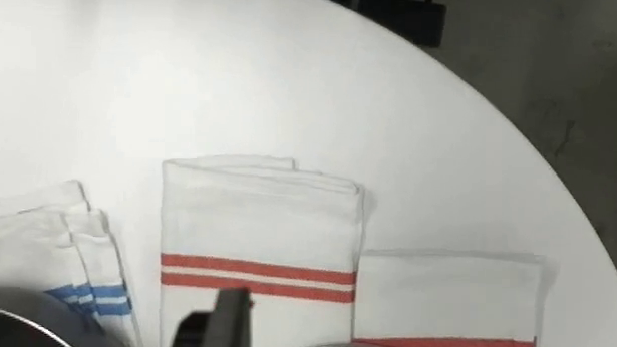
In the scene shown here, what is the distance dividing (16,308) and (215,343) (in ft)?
1.33

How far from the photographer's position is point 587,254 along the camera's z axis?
0.57 m

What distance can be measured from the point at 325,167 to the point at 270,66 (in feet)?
0.29

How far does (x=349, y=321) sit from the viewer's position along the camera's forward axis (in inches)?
22.51

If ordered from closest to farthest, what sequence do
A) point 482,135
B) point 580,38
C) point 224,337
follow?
1. point 224,337
2. point 482,135
3. point 580,38

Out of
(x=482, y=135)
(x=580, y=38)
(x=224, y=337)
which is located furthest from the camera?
(x=580, y=38)

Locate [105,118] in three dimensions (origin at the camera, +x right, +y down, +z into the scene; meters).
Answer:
(-0.159, -0.042, 0.582)

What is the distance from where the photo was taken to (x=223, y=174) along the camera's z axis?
1.887 feet

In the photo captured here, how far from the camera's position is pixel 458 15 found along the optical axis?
1426 millimetres

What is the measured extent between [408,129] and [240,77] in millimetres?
137

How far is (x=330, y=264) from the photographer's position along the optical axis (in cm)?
57.3

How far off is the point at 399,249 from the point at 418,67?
14.2cm

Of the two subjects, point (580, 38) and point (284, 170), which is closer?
point (284, 170)

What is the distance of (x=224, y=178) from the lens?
575 millimetres

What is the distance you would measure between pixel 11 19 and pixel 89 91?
0.266 feet

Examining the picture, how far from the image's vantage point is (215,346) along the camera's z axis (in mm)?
130

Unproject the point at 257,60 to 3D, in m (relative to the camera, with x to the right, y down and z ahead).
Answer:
(-0.040, -0.087, 0.582)

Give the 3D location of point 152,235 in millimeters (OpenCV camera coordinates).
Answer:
(-123, 49, 580)

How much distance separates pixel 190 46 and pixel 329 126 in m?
0.12

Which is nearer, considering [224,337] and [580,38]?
[224,337]

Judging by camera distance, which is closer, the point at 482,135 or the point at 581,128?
the point at 482,135

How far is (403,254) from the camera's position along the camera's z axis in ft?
1.88

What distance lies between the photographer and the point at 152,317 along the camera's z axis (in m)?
0.58
